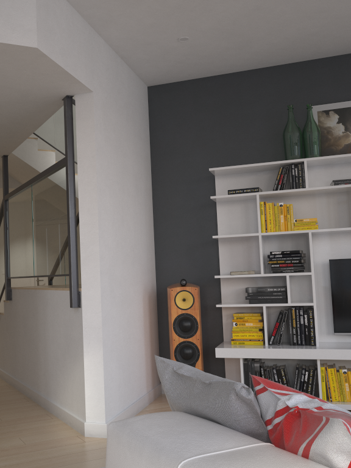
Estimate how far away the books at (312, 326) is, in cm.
455.9
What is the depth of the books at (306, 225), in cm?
459.6
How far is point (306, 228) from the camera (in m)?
4.590
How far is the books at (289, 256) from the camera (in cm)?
467.8
